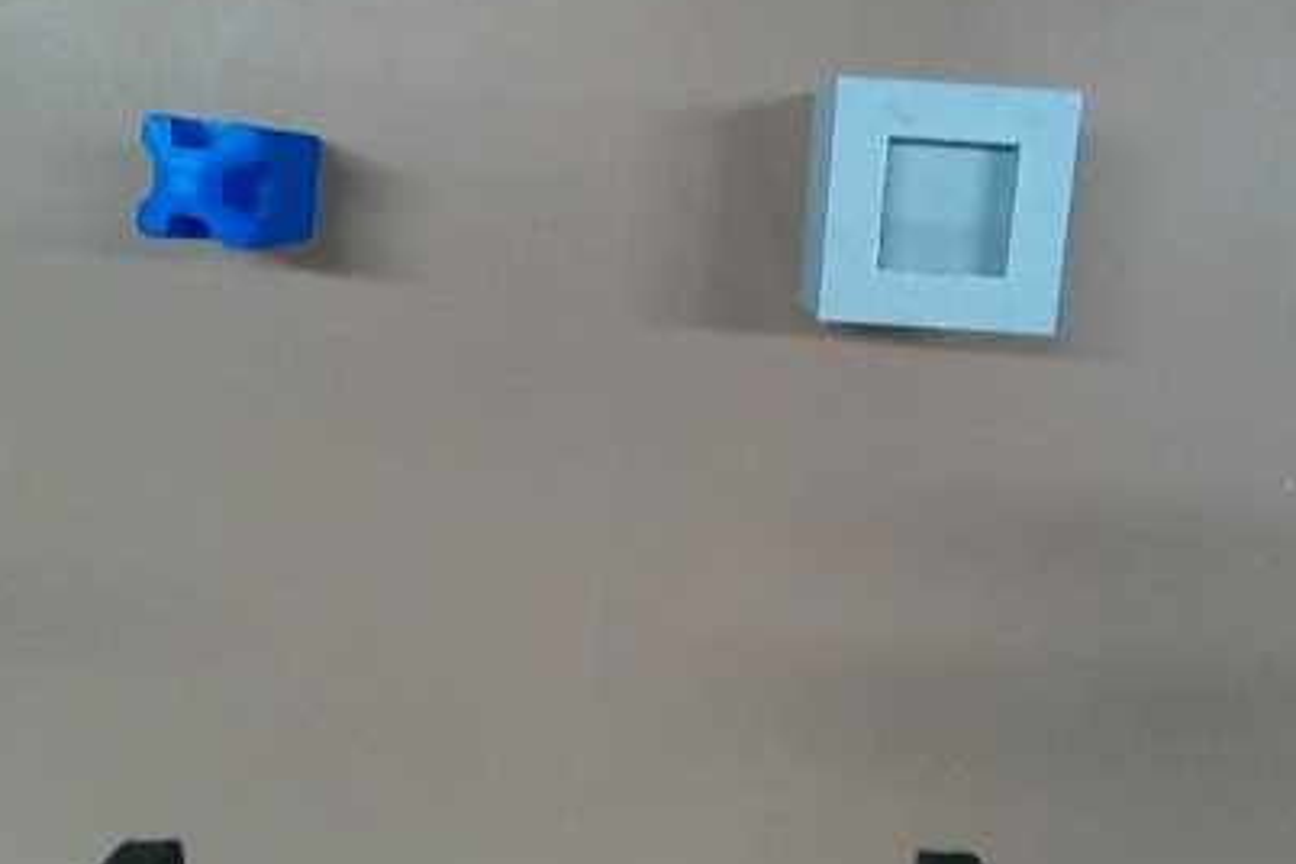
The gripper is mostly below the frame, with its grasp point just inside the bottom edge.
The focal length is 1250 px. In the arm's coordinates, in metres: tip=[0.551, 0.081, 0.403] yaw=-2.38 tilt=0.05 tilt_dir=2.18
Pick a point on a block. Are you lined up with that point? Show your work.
Block: at (939, 185)
Spot straight below the gripper: (639, 377)
Offset right in the picture: about 0.117 m
Offset up in the picture: about 0.081 m
Picture right, in the arm's axes = (cos(yaw), sin(yaw)) = (cos(-2.38), sin(-2.38)) = (-0.724, -0.690)
Picture up, in the arm's axes = (-sin(yaw), cos(yaw)) = (0.690, -0.724)
Move = offset right * picture right + offset up * picture up = 0.117 * (-0.724, -0.690) + 0.081 * (0.690, -0.724) = (-0.029, -0.139) m
Goal = tip + move = (0.551, 0.081) + (-0.029, -0.139) = (0.522, -0.058) m
Distance to move = sqrt((-0.029)^2 + (-0.139)^2) = 0.142 m
Lined up (within 0.02 m)? 0.142 >= 0.02, so no
